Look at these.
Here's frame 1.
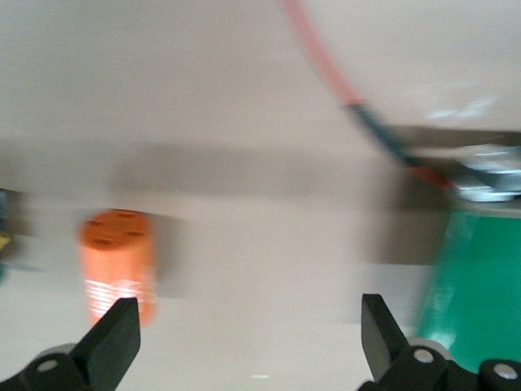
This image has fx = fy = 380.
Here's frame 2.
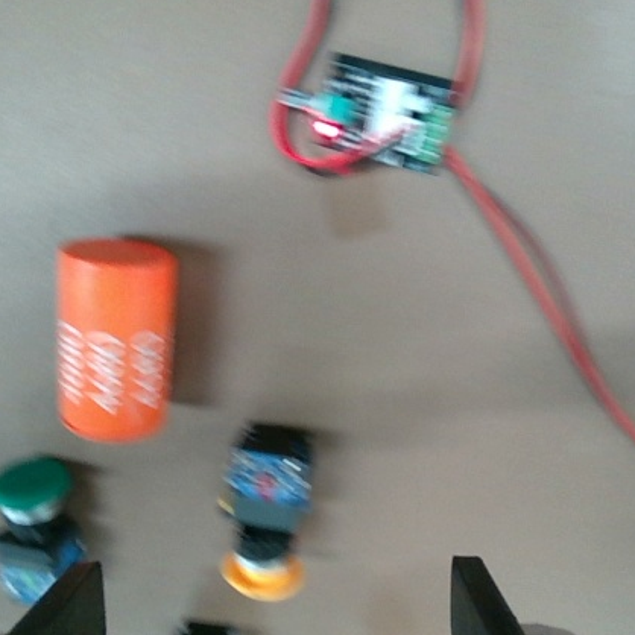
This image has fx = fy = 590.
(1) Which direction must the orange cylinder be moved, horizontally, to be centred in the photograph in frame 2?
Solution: right
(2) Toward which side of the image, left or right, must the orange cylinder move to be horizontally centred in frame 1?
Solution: right
